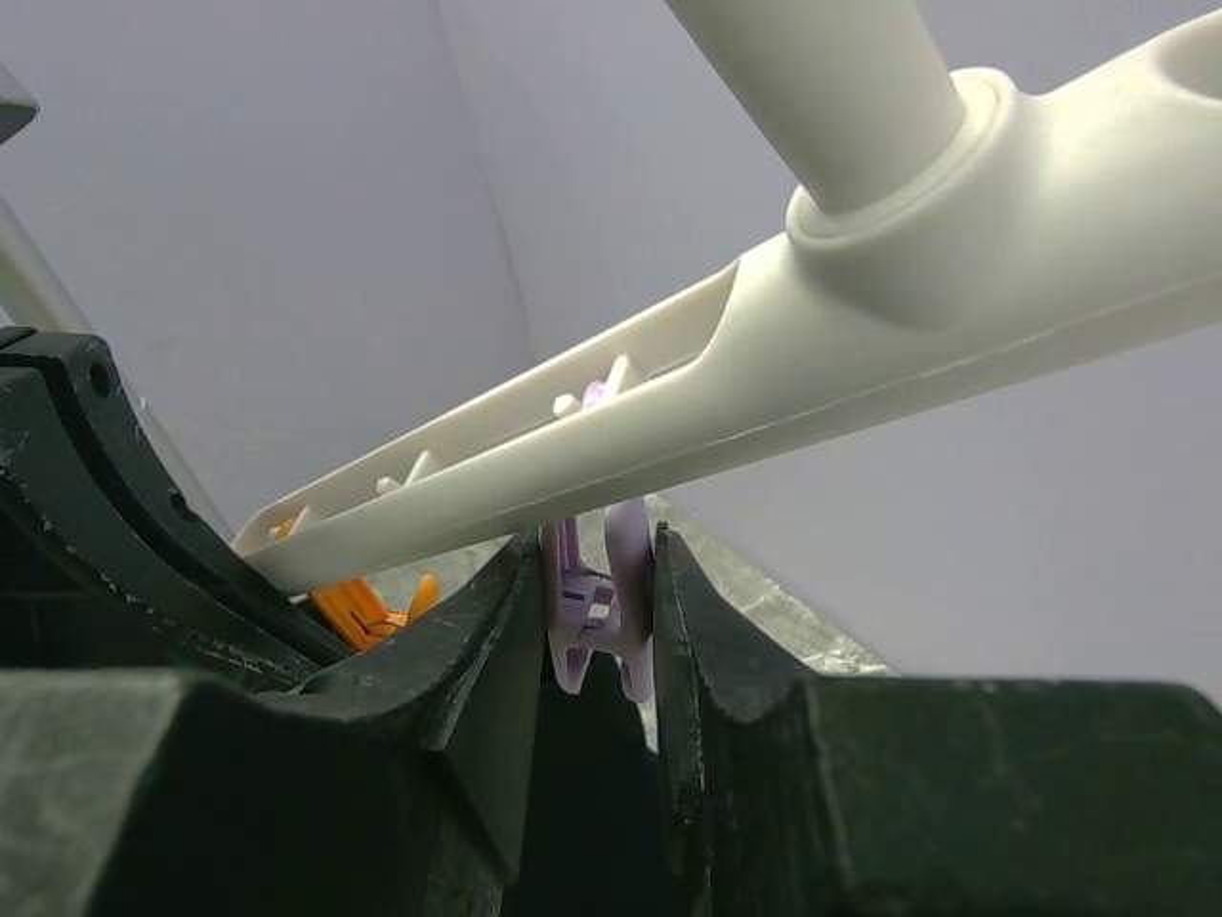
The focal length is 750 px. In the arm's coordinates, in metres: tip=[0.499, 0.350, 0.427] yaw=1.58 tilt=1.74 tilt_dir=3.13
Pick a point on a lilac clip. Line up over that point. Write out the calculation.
Lilac clip: at (575, 587)
Spot straight below the gripper: (598, 547)
Offset right in the image ≈ -0.003 m
Offset up in the image ≈ -0.012 m
Image right, in the arm's axes = (cos(yaw), sin(yaw)) = (cos(1.58), sin(1.58)) = (-0.009, 1.000)
Image up, in the arm's axes = (-sin(yaw), cos(yaw)) = (-1.000, -0.009)
Move = offset right × image right + offset up × image up = -0.003 × (-0.009, 1.000) + (-0.012) × (-1.000, -0.009) = (0.012, -0.003) m
Goal = tip + move = (0.499, 0.350) + (0.012, -0.003) = (0.511, 0.347) m
Distance to move = √(0.012² + (-0.003)²) = 0.012 m
Already lined up (within 0.02 m)? 0.012 < 0.02, so yes
